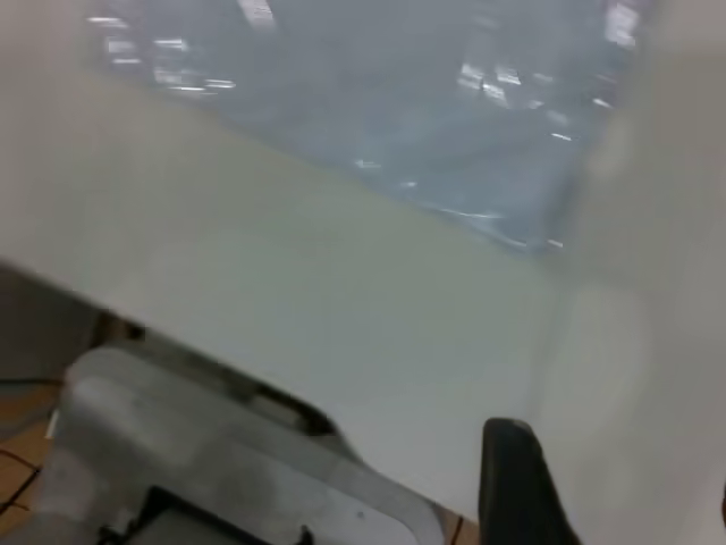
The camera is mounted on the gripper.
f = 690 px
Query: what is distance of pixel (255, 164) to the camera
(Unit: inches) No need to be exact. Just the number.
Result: 18
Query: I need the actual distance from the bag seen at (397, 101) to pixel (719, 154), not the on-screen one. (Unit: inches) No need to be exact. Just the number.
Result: 7
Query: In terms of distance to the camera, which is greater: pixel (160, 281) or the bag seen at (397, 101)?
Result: pixel (160, 281)
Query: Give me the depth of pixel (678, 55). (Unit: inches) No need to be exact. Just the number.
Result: 15
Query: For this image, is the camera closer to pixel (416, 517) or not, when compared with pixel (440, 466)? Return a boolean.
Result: false
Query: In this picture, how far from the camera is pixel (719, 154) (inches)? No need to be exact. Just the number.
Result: 15
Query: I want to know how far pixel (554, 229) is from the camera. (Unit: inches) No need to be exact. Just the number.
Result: 16
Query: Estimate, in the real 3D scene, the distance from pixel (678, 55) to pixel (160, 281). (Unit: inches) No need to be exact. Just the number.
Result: 14
